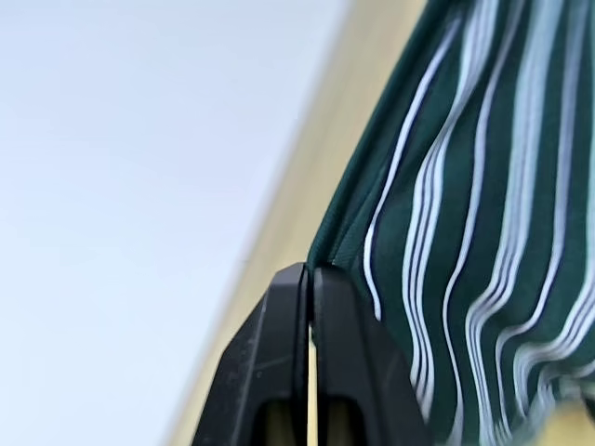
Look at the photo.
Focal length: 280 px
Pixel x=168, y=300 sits 61.7 centimetres from the camera.
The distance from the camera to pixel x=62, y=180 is 49.0 centimetres.
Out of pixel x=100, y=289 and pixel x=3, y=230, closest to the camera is pixel x=3, y=230.
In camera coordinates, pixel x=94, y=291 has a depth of 54.7 centimetres.
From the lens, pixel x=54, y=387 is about 54.7 centimetres away.
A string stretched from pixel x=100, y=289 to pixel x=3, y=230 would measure 17.7 centimetres.
